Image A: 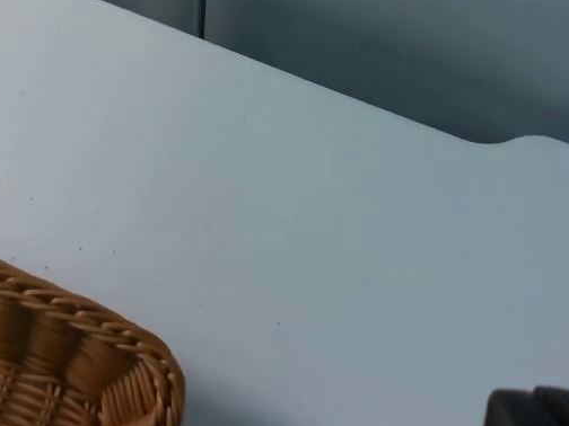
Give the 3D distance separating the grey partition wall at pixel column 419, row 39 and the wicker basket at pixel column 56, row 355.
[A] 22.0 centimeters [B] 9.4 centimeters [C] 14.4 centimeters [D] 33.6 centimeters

[D] 33.6 centimeters

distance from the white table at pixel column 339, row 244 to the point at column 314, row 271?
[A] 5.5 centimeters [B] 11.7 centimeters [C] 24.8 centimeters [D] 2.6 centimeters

[D] 2.6 centimeters

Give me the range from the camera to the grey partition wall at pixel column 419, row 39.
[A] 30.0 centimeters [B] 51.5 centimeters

[B] 51.5 centimeters

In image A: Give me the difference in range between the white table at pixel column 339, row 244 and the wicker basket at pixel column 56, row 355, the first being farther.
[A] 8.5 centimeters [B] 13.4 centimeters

[A] 8.5 centimeters

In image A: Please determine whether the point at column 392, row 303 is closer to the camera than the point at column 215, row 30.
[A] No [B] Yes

[B] Yes

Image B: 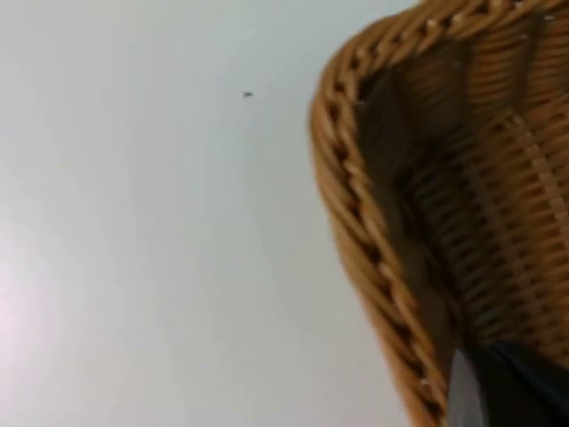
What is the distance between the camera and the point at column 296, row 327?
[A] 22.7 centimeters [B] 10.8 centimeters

[A] 22.7 centimeters

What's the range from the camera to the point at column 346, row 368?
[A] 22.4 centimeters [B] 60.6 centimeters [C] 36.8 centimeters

[A] 22.4 centimeters

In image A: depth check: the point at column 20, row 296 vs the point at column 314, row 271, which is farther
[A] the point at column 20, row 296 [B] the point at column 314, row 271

[B] the point at column 314, row 271

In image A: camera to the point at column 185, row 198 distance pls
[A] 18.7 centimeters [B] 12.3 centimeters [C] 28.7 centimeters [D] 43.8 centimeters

[D] 43.8 centimeters

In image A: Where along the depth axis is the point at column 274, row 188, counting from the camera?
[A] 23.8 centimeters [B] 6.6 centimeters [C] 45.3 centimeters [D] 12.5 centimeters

[C] 45.3 centimeters

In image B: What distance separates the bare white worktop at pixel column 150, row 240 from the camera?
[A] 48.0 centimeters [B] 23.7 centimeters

[B] 23.7 centimeters

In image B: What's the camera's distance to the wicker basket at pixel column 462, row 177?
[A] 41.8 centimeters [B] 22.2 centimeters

[B] 22.2 centimeters

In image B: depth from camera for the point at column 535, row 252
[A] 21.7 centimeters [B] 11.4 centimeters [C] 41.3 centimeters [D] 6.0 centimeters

[A] 21.7 centimeters

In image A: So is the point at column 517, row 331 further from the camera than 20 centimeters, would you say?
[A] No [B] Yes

[B] Yes

